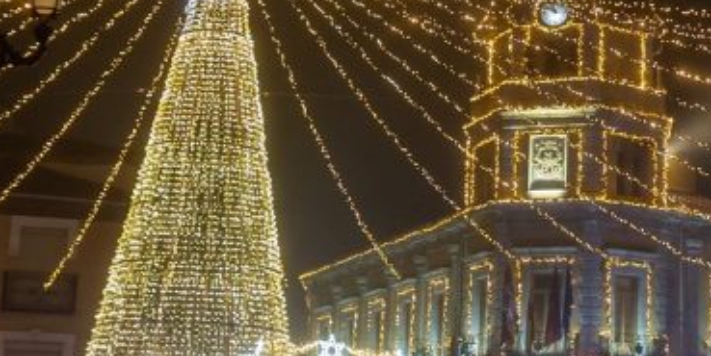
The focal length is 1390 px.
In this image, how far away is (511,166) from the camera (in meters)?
37.8

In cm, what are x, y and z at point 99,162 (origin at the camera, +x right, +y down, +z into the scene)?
(-648, -39, 3481)

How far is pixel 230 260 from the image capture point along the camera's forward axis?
1755 cm

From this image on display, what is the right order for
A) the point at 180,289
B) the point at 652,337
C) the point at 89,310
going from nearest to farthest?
the point at 180,289 < the point at 89,310 < the point at 652,337

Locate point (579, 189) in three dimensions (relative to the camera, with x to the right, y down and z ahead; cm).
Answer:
(579, 31, 3680)

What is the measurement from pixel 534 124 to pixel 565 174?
5.34 feet

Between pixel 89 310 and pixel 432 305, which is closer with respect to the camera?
pixel 89 310

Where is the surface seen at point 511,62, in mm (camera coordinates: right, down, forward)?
(4270, -3176, 38802)

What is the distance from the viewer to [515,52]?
3882 cm

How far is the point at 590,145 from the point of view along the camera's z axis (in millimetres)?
37260

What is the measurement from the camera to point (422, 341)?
4095 centimetres

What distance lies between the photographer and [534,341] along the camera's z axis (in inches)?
1409

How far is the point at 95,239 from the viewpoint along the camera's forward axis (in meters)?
31.1

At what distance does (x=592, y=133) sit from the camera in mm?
37333

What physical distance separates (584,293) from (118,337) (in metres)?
20.6

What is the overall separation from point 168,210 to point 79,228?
1405 cm

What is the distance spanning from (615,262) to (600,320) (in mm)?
1610

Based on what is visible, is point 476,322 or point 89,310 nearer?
point 89,310

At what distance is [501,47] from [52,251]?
14.8 meters

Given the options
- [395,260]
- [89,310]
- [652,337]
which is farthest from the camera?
[395,260]

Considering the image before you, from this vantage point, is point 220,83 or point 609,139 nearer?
point 220,83

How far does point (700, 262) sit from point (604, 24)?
269 inches

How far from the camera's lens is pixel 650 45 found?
39289mm
